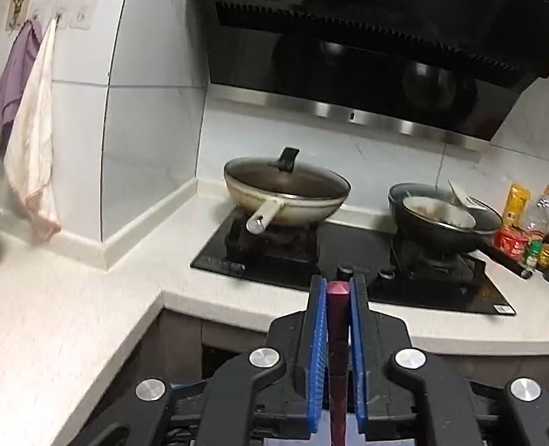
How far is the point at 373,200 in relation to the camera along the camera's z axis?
3.858 feet

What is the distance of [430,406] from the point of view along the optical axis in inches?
2.37

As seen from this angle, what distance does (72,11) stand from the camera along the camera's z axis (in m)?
0.547

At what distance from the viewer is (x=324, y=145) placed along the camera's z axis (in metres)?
1.140

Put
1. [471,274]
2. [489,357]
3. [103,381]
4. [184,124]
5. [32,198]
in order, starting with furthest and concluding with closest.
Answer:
[184,124]
[471,274]
[489,357]
[32,198]
[103,381]

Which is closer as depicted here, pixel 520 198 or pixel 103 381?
pixel 103 381

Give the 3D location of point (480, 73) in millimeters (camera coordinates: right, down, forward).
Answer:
(534, -391, 811)

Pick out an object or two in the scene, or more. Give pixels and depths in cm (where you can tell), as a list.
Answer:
- dark red chopstick (337,413)
- white counter (52,316): 53.6 cm

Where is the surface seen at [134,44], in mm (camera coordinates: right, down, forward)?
(-283, -329, 622)

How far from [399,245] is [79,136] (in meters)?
0.838

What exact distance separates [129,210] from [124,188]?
0.204 ft

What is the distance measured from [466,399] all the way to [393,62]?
97.4 cm

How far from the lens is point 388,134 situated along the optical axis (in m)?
1.099

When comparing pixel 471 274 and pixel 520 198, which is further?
pixel 520 198

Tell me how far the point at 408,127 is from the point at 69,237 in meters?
0.937

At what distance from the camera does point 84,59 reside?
1.889 ft

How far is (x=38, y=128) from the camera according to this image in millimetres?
584

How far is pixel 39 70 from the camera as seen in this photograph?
0.563 m
